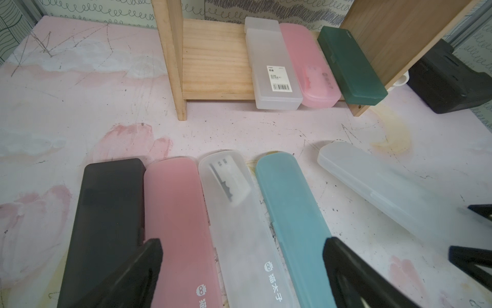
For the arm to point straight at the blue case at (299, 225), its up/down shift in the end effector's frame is 11.8 centimeters down.
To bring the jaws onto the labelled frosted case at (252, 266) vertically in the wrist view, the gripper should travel 13.2 centimeters down.
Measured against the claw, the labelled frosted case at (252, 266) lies right.
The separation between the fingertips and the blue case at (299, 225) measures 18.5 centimeters.
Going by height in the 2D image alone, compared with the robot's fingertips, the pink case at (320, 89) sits higher.
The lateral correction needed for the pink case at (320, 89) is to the right.
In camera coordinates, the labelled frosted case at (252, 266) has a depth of 21.7 centimeters.
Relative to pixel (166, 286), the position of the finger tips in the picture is higher.
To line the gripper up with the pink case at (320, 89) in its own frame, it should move 13.2 centimeters right and 4.2 centimeters up.
